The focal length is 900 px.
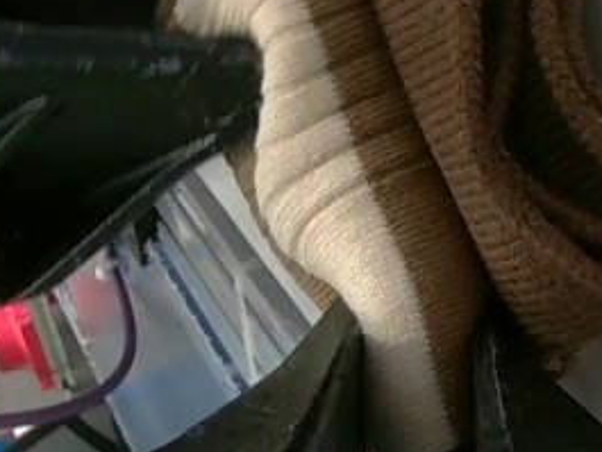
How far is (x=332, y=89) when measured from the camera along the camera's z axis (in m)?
0.124

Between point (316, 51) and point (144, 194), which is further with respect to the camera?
point (144, 194)

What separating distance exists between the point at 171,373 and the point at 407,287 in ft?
1.339

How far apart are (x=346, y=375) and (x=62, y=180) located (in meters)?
0.071

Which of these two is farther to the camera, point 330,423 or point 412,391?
point 412,391

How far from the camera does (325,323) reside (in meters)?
0.128

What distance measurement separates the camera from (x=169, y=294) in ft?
1.437

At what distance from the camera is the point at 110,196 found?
0.159 m

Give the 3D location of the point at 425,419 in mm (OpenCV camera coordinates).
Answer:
(18, 27, 126)

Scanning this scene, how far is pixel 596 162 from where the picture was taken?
0.107 m

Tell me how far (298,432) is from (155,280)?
1.247ft

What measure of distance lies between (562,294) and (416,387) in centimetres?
2.6

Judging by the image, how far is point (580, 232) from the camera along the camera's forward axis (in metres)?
0.111

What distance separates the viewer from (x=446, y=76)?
0.112 m

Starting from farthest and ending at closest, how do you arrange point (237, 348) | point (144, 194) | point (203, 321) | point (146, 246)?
point (146, 246)
point (203, 321)
point (237, 348)
point (144, 194)

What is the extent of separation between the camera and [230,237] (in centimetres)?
31.8

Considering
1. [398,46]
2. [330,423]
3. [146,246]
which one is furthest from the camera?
[146,246]

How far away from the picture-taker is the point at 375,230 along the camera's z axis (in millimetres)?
123

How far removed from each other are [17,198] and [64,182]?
0.013m

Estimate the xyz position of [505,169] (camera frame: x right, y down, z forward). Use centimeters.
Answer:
(2.6, -0.7, 11.2)

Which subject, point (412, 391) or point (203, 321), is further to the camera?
point (203, 321)

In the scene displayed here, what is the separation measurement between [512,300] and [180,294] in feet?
0.982

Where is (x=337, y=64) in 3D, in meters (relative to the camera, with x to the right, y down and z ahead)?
(0.005, -0.022, 0.124)
